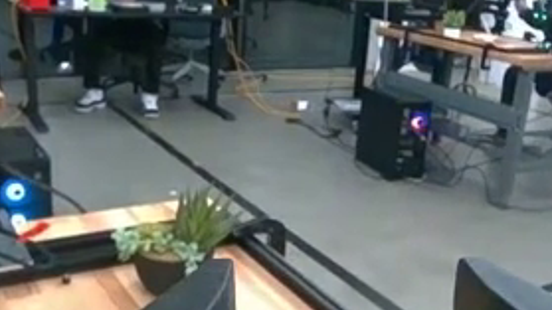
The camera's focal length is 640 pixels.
<question>How far is it from point 463,186 over to point 153,174 (metres)?</question>
<answer>1.76 meters</answer>
<question>What is the distance between point 446,164 and point 339,60, measured point to point (metres)?</question>
<answer>2.21 meters</answer>
<question>Distance of point 153,174 from the lens (metres)?</question>
<answer>3.54 meters</answer>
